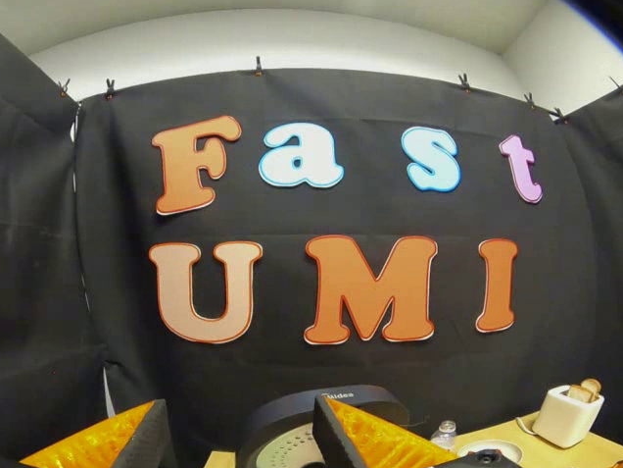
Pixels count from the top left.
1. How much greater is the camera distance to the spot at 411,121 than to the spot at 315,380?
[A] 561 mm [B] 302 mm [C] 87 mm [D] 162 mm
D
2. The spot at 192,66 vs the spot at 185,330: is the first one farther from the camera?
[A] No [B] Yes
B
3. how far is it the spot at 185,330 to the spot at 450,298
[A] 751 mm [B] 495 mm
A
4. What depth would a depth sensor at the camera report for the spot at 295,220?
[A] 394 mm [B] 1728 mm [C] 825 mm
C
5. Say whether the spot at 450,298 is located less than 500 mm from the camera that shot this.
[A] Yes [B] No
B
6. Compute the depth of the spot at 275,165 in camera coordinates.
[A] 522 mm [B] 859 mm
B
